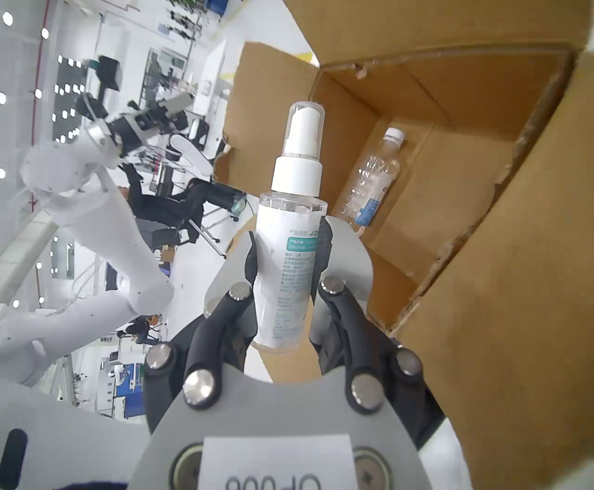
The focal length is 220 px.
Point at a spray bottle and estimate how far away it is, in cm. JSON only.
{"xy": [291, 211], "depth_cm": 11.3}
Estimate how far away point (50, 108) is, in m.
4.917
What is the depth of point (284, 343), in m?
0.128
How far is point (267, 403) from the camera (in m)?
0.055
